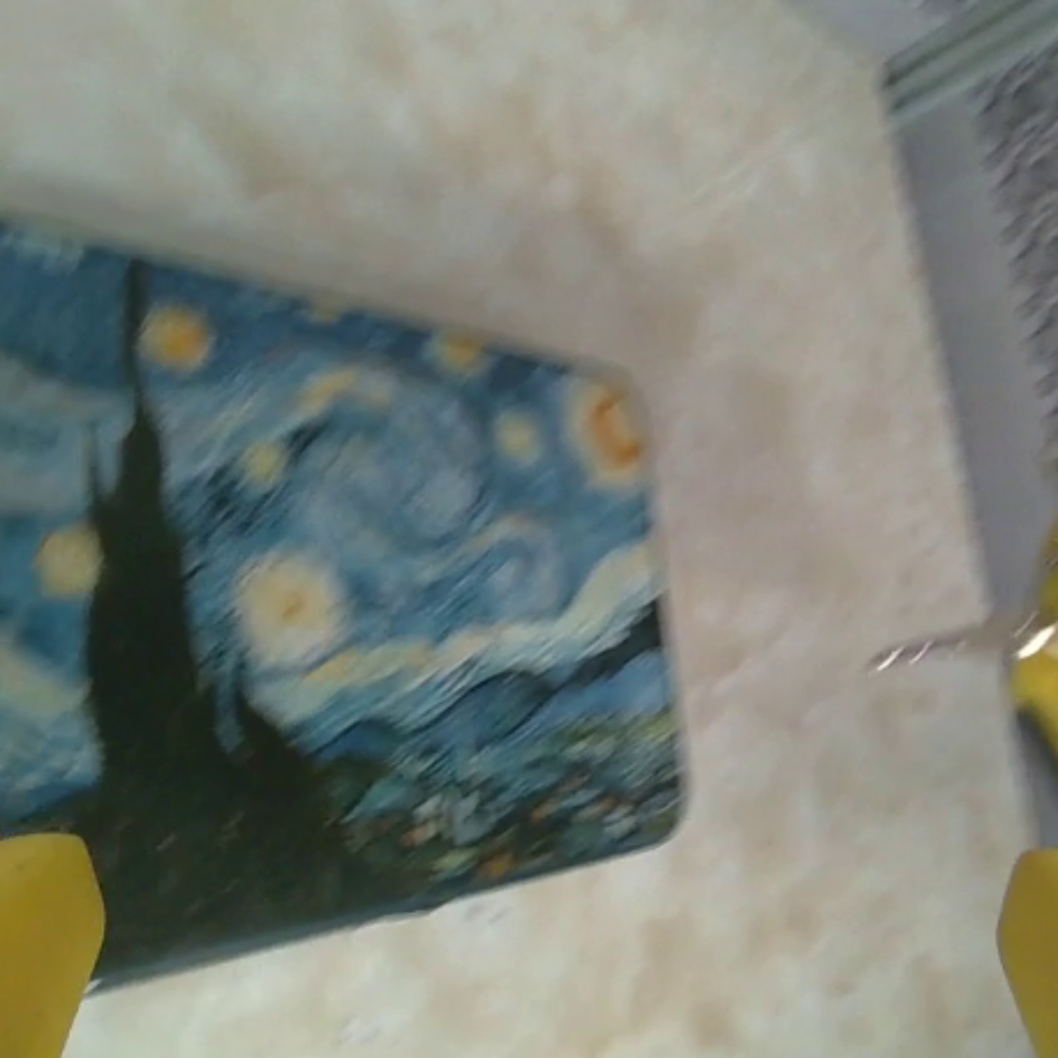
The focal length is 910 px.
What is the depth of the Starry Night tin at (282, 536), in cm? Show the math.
Actual size ~ 12.7 cm
Edges: (273, 940), (289, 291)
Apparent size = sqrt((289 - 273)**2 + (940 - 291)**2) = 649 px
Distance = focal length * actual size / apparent size = 910 * 12.7 / 649 = 17.8 cm
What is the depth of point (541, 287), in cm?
35.8
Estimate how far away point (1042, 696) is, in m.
0.152
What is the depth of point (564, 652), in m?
0.222
